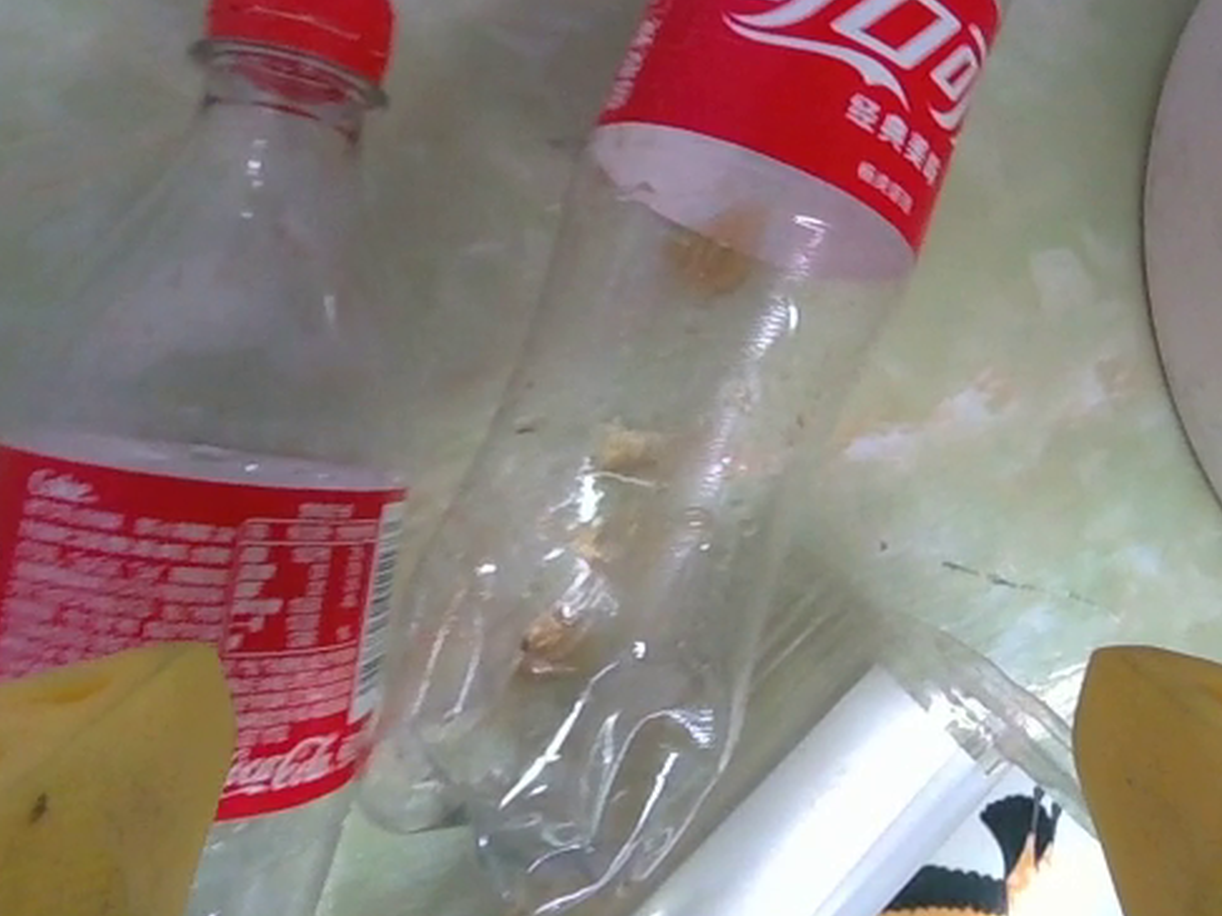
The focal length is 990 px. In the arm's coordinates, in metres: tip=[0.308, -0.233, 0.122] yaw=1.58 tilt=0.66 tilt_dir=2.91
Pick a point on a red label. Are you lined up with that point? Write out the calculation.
Red label: pixel (811, 51)
Where the gripper would land if lowered vertically: (585, 568)
Offset right in the image ≈ 0.033 m
Offset up in the image ≈ 0.079 m
Image right, in the arm's axes = (cos(yaw), sin(yaw)) = (cos(1.58), sin(1.58)) = (-0.009, 1.000)
Image up, in the arm's axes = (-sin(yaw), cos(yaw)) = (-1.000, -0.009)
Move = offset right · image right + offset up · image up = 0.033 · (-0.009, 1.000) + 0.079 · (-1.000, -0.009) = (-0.079, 0.032) m
Goal = tip + move = (0.308, -0.233) + (-0.079, 0.032) = (0.229, -0.201) m
Length of the move = √((-0.079)² + 0.032²) = 0.085 m
Lined up (within 0.02 m)? 0.085 ≥ 0.02, so no
